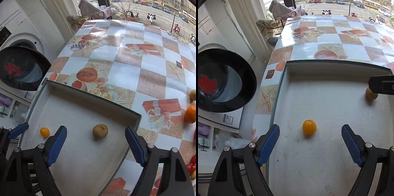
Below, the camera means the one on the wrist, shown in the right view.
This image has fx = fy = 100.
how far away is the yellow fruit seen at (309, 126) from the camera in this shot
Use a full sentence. The depth of the yellow fruit seen at (309, 126) is 12.8 cm.
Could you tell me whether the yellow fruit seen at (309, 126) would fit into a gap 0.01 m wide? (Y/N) N
